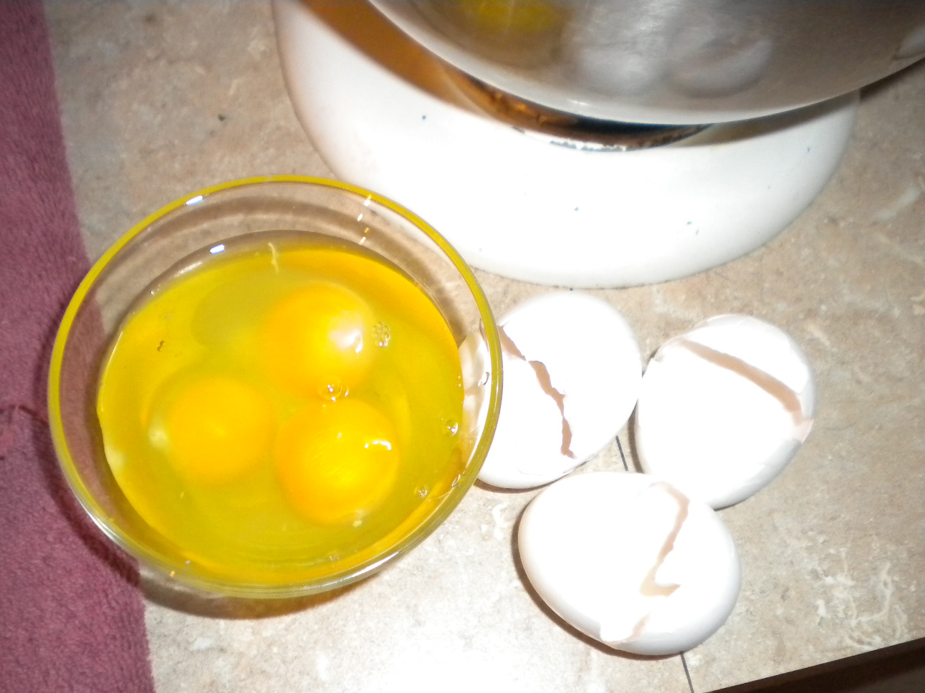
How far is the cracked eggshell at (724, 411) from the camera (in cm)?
27.9
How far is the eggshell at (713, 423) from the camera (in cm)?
27.9
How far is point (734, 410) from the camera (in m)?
0.257
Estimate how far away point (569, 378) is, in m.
0.258
